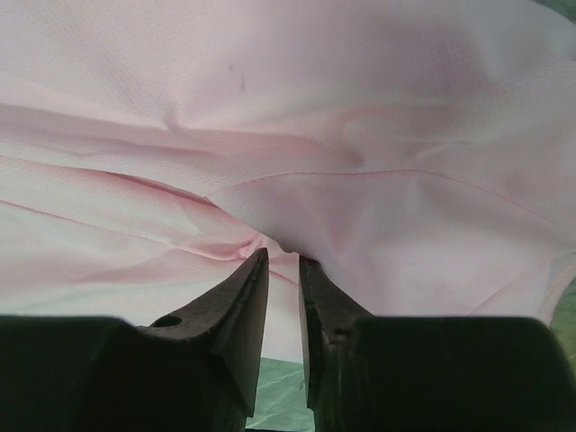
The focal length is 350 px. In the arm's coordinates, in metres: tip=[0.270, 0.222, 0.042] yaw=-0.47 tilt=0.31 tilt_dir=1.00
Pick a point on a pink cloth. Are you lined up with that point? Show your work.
Pink cloth: pixel (391, 139)
Going straight down, the gripper lands at: (283, 236)
Error right in the image ≈ 0.047 m
Error up in the image ≈ 0.042 m
Image right, in the arm's axes = (cos(yaw), sin(yaw)) = (cos(-0.47), sin(-0.47)) = (0.892, -0.453)
Image up, in the arm's axes = (-sin(yaw), cos(yaw)) = (0.453, 0.892)
Move = error right · image right + error up · image up = 0.047 · (0.892, -0.453) + 0.042 · (0.453, 0.892) = (0.061, 0.016) m
Goal = tip + move = (0.270, 0.222) + (0.061, 0.016) = (0.331, 0.238) m
Length of the move = √(0.061² + 0.016²) = 0.063 m
Lined up (within 0.02 m)? 0.063 ≥ 0.02, so no
